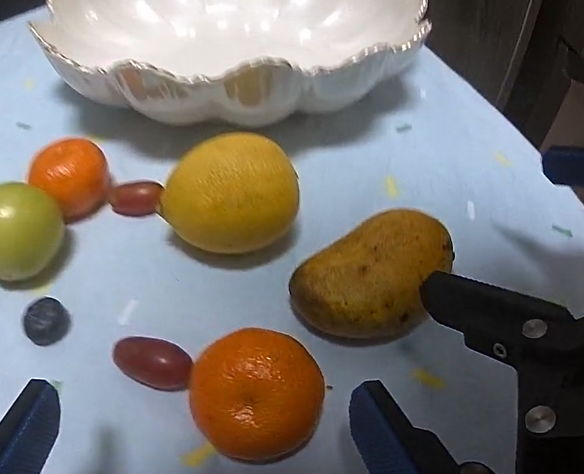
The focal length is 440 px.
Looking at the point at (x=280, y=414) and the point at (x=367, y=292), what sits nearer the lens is the point at (x=280, y=414).
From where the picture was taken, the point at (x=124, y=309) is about 18.5 cm away.
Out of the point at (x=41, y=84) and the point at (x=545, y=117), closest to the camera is the point at (x=41, y=84).
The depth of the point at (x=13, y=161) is 24.1 cm.
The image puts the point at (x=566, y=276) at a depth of 21.7 cm.
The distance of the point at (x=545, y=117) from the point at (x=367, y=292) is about 57.8 cm.
